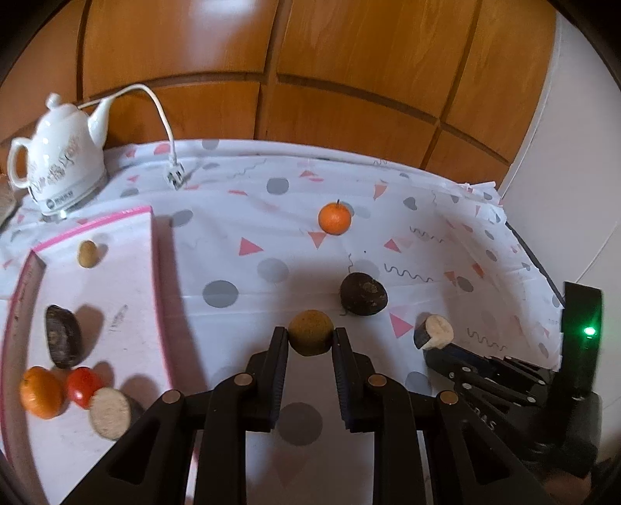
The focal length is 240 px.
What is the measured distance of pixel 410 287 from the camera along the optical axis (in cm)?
25.4

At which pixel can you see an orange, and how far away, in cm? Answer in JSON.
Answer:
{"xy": [335, 218], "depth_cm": 27.1}

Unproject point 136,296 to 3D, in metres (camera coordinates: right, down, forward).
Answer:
(-0.149, 0.023, 0.167)

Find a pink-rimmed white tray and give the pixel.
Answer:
[155,280]

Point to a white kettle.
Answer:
(58, 163)

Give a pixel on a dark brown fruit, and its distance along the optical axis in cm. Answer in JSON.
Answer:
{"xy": [363, 293], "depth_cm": 20.4}

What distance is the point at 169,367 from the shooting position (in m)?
0.12

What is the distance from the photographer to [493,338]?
222 millimetres

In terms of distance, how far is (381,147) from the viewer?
0.45 m

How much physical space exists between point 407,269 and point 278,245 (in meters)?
0.16

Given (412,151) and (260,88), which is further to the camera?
(412,151)

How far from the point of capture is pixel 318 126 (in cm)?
39.6

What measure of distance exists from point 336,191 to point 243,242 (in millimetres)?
175

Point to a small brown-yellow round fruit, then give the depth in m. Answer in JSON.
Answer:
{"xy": [311, 332], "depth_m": 0.116}

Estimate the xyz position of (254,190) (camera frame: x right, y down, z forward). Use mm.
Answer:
(-72, -107, 301)

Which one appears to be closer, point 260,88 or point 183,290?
point 183,290

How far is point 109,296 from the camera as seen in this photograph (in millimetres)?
158

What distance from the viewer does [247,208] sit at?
0.28 meters

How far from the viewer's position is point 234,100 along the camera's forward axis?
324 millimetres

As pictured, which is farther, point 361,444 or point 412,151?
point 412,151

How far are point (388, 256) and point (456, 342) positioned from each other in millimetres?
134

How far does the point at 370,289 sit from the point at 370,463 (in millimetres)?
146
